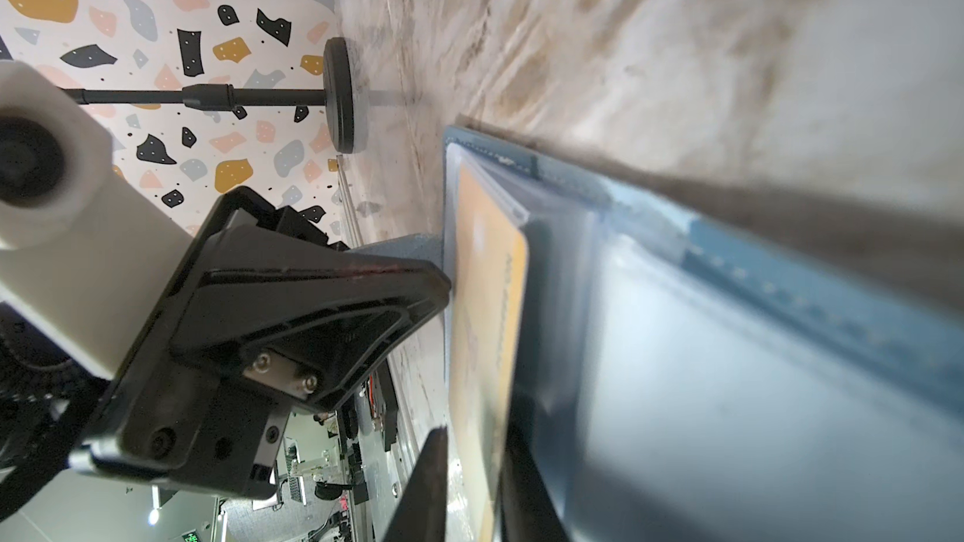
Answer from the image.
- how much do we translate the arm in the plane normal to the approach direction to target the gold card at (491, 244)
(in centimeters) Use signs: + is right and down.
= 0.3, -4.5
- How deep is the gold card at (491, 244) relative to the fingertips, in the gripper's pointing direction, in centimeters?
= 1.4
